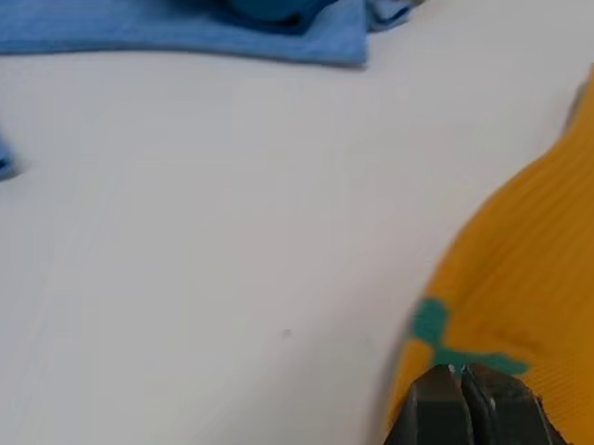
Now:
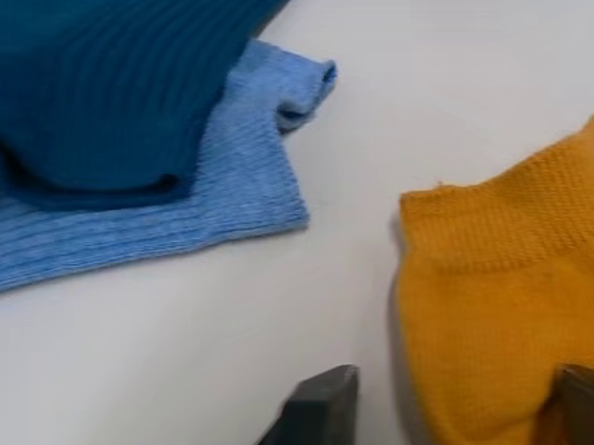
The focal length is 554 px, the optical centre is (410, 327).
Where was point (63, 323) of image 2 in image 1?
[215, 67]
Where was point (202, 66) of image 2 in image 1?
out of view
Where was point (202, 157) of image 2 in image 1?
[316, 19]
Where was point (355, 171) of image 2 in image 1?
[405, 53]
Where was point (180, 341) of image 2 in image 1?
[275, 88]
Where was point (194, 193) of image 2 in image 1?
[305, 33]
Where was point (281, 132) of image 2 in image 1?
[367, 29]
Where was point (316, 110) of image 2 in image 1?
[392, 25]
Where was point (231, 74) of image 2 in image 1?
out of view
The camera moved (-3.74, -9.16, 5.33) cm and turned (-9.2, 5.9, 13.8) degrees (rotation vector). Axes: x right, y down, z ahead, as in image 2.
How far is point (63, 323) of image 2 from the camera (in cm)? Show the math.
Match in image 1: (215, 67)
Lens distortion: small
Without the rotation = (215, 67) rotated by (9.2, -5.9, -13.8) degrees = (50, 4)
Shift in y = 4 - 323 = -319 px
Pixels from centre = 4 - 327 = -323 px
Depth = (focal length * move down - pixels from centre * move ahead) / shift = (554 * (-9.16) - (-323) * 5.33) / (-319) = (-5074.64 - (-1721.59)) / (-319) = -3353.05 / (-319) = 10.5 cm
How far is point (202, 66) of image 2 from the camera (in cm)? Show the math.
Match in image 1: out of view, so can't triangulate
Estimated depth: about 13.7 cm
